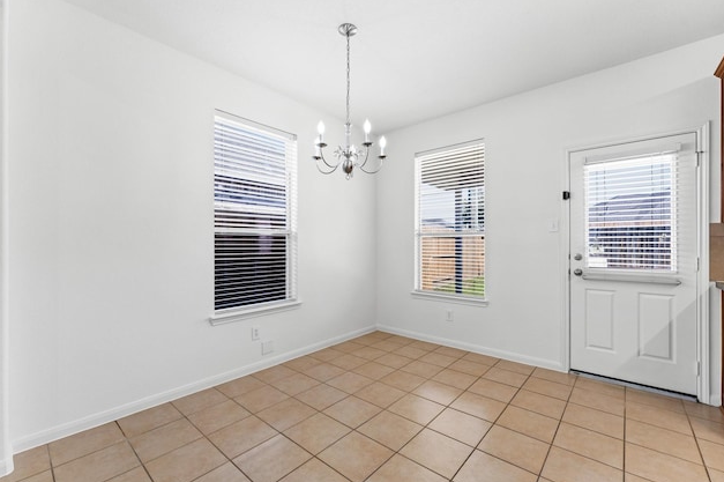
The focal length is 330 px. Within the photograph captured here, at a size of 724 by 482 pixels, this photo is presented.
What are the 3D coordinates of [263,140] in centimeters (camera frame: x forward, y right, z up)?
(344, -101, 104)

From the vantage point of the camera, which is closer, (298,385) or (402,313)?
(298,385)

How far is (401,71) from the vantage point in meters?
3.04

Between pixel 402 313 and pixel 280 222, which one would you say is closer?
pixel 280 222

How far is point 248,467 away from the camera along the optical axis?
188 centimetres

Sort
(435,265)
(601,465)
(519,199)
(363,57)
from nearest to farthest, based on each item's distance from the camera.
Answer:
(601,465) < (363,57) < (519,199) < (435,265)

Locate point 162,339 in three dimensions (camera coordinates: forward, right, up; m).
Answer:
(2.64, -1.58, -0.78)

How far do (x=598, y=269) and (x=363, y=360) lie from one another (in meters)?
2.44

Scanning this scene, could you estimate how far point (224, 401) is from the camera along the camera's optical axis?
265 cm

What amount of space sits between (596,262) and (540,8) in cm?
217

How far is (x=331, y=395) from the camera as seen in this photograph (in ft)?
9.02

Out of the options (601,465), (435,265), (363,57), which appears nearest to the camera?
(601,465)

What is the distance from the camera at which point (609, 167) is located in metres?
2.99

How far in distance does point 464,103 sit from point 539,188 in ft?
4.11

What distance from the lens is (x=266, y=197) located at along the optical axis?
136 inches

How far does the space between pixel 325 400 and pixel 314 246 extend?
1.74 meters

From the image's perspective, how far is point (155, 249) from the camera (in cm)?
261

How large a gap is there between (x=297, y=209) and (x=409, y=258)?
1.63 m

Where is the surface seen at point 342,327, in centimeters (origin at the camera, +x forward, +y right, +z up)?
(424, -25, -110)

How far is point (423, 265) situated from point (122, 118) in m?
3.42

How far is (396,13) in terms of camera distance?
7.50 ft

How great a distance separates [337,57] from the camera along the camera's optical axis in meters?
2.82

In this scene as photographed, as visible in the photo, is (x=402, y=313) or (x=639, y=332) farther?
(x=402, y=313)
